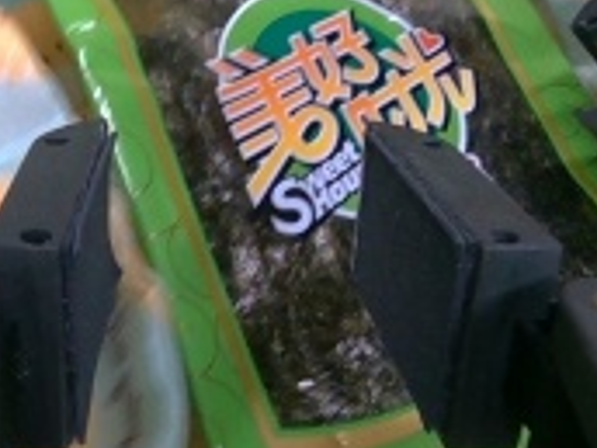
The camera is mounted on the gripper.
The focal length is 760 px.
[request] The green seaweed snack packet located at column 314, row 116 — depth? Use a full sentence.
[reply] From the lens, the green seaweed snack packet located at column 314, row 116 is about 14.3 cm away.
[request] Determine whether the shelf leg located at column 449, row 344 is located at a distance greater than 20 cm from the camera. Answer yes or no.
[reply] I'd need a view that shows the shelf leg, and this one doesn't.
